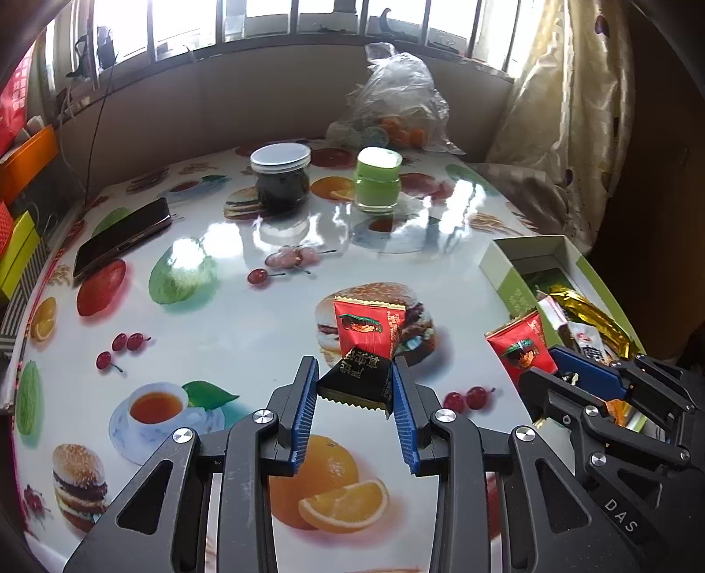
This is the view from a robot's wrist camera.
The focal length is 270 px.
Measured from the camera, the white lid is 0.266 m away.
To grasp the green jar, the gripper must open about 0.051 m.
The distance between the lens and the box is 0.222 m.
